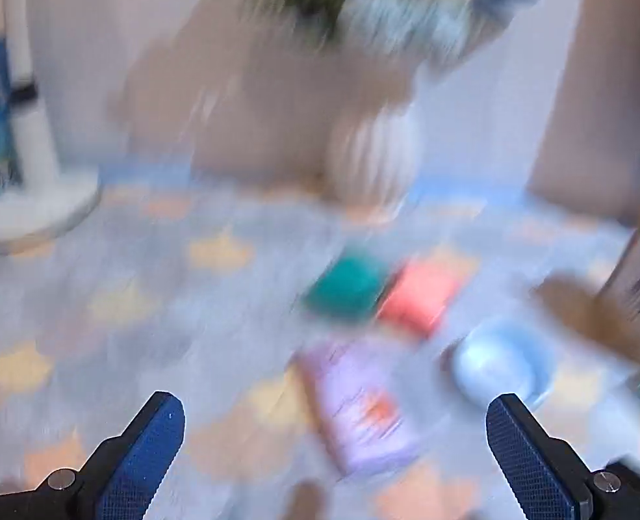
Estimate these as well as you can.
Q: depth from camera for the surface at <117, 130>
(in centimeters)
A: I'd estimate 41.2 cm.
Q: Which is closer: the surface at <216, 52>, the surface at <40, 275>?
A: The nearer one is the surface at <40, 275>.
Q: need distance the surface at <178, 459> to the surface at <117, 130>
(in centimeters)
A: approx 37.7 cm
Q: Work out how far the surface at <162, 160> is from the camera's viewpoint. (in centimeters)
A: About 44.0 cm from the camera.
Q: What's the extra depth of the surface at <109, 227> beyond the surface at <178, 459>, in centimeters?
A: About 18.9 cm.
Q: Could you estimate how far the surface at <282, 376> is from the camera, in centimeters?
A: The depth is 25.4 cm.
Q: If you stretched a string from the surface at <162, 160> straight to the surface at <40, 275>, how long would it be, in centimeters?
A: approx 19.9 cm
